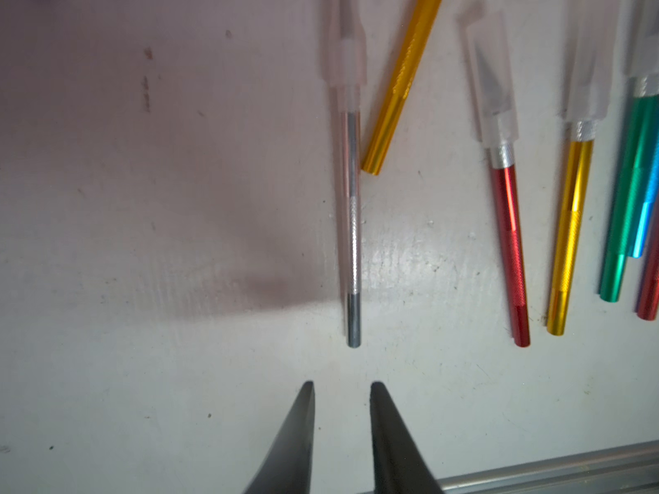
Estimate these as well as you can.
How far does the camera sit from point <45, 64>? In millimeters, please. approx. 87 mm
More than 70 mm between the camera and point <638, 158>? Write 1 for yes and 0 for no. 1
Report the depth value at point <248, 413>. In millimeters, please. approx. 143 mm
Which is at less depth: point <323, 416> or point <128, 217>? point <128, 217>
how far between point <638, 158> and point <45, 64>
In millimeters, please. approx. 221 mm
